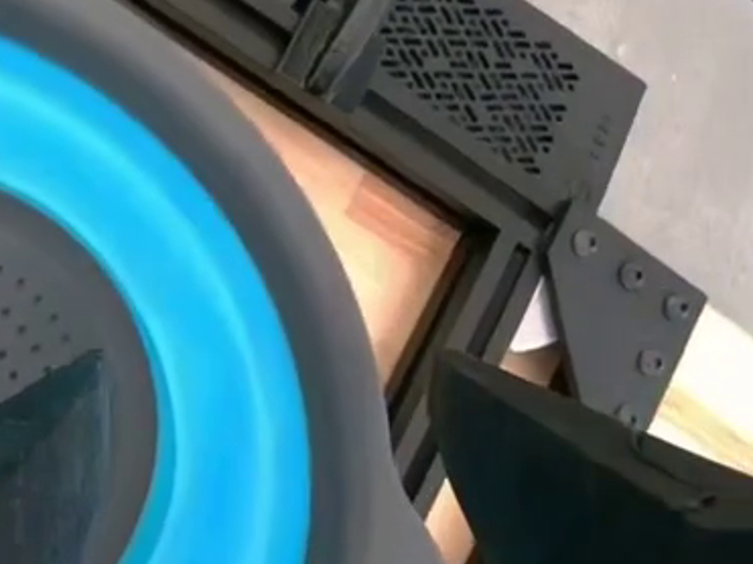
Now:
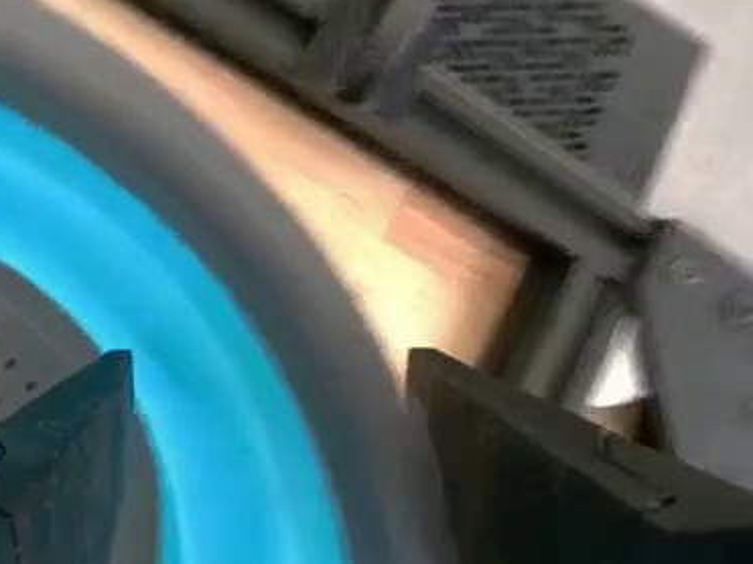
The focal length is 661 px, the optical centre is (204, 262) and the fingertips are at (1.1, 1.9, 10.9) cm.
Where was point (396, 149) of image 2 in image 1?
[354, 136]
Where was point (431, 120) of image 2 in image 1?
[382, 112]
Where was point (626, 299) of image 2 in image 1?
[540, 264]
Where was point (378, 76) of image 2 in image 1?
[338, 74]
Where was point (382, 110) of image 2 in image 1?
[339, 100]
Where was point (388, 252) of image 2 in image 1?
[349, 225]
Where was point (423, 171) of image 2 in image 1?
[376, 157]
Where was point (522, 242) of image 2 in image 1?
[455, 219]
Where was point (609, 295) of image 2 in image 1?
[527, 261]
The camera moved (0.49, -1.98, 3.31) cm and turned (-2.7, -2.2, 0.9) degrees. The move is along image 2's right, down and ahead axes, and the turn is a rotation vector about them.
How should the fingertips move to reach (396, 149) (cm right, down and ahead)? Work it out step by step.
Match in image 1: (354, 136)
Lens distortion: small
With the camera's turn undone = (354, 136) rotated by (2.7, 2.2, -0.9) degrees = (380, 99)
Disparity in y = 99 - 149 = -50 px
Pixels from centre = 99 - 262 = -163 px
Depth = (focal length · move down - pixels from centre · move ahead) / disparity = (661 · (-1.98) - (-163) · 3.31) / (-50) = (-1308.78 - (-539.53)) / (-50) = -769.25 / (-50) = 15.4 cm
Right of the camera = (x - centre x) · depth / focal length = (396 - 204) · 15.4 / 661 = 4.5 cm
Down from the camera = (y - centre y) · depth / focal length = (149 - 262) · 15.4 / 661 = -2.6 cm
From the fingertips = (right, down, depth) - fingertips = (4.5, -2.6, 15.4) - (1.1, 1.9, 10.9) = (3.4, -4.5, 4.5) cm
Would closing now pinch that exact spot? no
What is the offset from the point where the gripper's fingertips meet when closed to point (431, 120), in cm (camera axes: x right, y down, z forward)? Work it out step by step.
Match in image 1: (382, 112)
Lens distortion: small
With the camera's turn undone = (382, 112) rotated by (2.7, 2.2, -0.9) degrees = (409, 74)
Disparity in y = 74 - 120 = -46 px
Pixels from centre = 74 - 262 = -188 px
Depth = (focal length · move down - pixels from centre · move ahead) / disparity = (661 · (-1.98) - (-188) · 3.31) / (-46) = (-1308.78 - (-622.28)) / (-46) = -686.5 / (-46) = 14.9 cm
Right of the camera = (x - centre x) · depth / focal length = (431 - 204) · 14.9 / 661 = 5.1 cm
Down from the camera = (y - centre y) · depth / focal length = (120 - 262) · 14.9 / 661 = -3.2 cm
From the fingertips = (right, down, depth) - fingertips = (5.1, -3.2, 14.9) - (1.1, 1.9, 10.9) = (4.0, -5.1, 4.0) cm
Would closing now pinch that exact spot? no
